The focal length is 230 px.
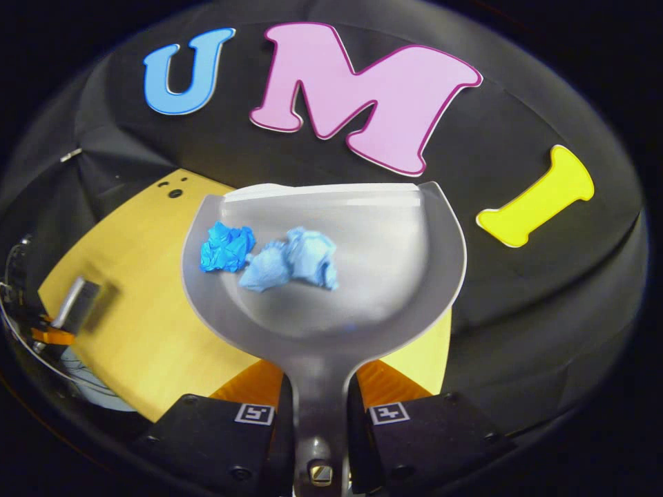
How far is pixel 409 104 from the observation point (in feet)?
0.797

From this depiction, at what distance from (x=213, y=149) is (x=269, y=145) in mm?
191

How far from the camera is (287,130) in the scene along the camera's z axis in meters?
0.349

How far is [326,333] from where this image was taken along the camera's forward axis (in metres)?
0.149

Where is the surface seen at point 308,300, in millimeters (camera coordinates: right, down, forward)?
(-17, 45, 163)

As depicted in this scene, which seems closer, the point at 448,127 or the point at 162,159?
the point at 448,127

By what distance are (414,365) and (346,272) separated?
402 millimetres

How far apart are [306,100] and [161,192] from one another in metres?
0.634

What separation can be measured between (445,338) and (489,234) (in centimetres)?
30.9

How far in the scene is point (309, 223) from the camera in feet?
0.600

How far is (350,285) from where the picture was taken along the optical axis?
0.167 m

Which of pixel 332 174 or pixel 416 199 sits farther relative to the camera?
pixel 332 174

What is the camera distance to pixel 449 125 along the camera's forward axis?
25.0cm

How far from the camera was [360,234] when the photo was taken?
0.587ft

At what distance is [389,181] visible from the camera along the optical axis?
37.8 cm

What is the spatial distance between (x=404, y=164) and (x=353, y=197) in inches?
8.64

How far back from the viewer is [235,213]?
18.1cm

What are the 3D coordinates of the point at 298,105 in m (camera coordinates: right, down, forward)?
(-0.050, -0.276, 0.298)

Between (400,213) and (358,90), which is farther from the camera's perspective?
(358,90)

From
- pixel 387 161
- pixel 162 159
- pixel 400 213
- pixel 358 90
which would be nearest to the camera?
pixel 400 213

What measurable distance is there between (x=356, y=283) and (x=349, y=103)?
0.993ft

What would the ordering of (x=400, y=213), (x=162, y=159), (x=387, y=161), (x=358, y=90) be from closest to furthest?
1. (x=400, y=213)
2. (x=358, y=90)
3. (x=387, y=161)
4. (x=162, y=159)

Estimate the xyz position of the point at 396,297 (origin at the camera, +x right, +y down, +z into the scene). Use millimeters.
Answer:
(50, 41, 159)
